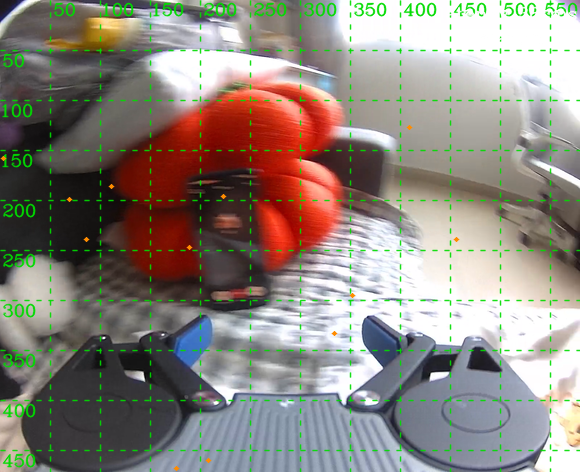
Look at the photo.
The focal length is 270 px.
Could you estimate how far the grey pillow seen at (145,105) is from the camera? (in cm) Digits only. 22.3
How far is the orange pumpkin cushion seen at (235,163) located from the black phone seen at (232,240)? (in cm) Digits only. 8.4
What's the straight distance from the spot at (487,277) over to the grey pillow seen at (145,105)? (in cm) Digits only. 124.2
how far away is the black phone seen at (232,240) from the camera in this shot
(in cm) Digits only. 28.9
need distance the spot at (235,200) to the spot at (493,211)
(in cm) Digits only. 187.9
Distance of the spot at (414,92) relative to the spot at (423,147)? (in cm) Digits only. 41.1
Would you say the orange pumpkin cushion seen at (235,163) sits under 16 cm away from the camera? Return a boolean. False
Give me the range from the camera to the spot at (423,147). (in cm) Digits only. 167.1
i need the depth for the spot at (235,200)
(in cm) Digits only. 27.4
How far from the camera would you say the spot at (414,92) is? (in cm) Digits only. 147.9
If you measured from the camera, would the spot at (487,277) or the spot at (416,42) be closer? spot at (487,277)
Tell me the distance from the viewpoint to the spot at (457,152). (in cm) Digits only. 158.5
